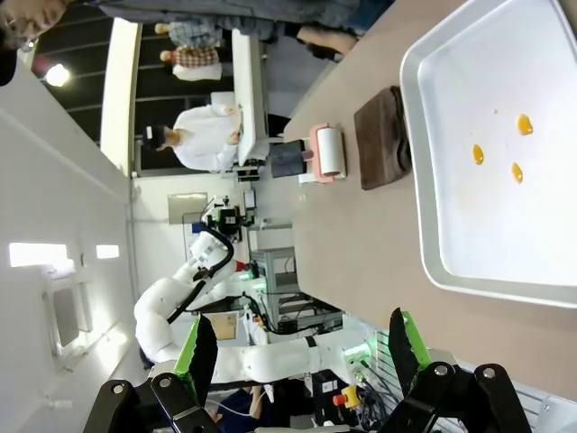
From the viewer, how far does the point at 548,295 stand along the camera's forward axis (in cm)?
25.8

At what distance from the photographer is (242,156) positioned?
2108 mm

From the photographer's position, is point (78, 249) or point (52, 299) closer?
point (52, 299)

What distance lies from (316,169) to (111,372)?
3869mm

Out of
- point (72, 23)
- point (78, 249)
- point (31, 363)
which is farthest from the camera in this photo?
point (72, 23)

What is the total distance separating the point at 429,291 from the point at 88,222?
399.1 centimetres

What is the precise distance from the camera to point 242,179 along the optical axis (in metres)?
6.298

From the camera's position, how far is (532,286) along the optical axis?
11.34 inches

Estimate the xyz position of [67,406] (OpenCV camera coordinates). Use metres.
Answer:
(-1.696, 1.402, 1.833)

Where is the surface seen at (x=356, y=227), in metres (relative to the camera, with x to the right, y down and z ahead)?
(0.150, 0.010, 0.717)

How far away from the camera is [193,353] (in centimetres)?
12.4

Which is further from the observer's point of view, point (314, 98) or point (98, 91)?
point (98, 91)

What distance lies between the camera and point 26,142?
80.11 inches

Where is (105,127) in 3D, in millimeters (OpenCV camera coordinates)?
(-3259, -1710, 5108)

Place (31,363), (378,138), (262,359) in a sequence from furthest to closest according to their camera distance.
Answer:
(31,363), (262,359), (378,138)

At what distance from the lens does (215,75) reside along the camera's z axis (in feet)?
16.227

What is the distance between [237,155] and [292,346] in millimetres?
1542

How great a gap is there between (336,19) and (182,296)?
87.9 cm

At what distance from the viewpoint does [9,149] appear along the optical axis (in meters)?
1.766

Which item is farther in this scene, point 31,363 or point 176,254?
point 176,254

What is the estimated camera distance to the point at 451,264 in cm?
42.8

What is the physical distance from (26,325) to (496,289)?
2699mm

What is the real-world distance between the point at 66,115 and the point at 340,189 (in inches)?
133.64
